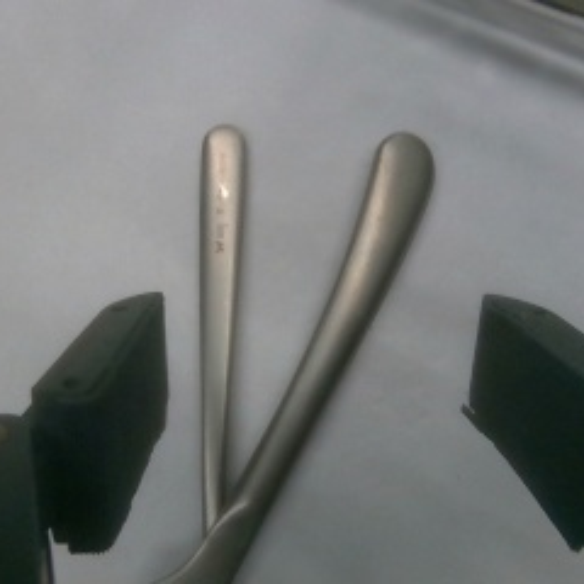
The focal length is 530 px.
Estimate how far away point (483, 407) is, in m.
0.096
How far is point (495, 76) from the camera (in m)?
0.151
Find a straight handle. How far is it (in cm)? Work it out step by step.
Location: (222, 293)
Edge pixels: (222, 127), (222, 507)
Span in the image = 507 - 127 = 380 px
Physical span ~ 10.8 cm
Distance from the camera = focal length * physical span / span in the image = 530 * 10.8 / 380 = 15.1 cm
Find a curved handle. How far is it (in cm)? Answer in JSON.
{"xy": [354, 302], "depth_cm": 14.5}
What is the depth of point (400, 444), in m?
0.142
